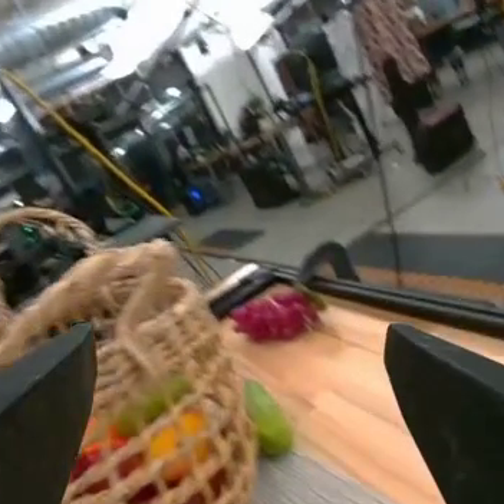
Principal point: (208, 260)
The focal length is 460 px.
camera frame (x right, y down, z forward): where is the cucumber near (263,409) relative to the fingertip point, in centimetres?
(4.2, 12.0, 32.0)
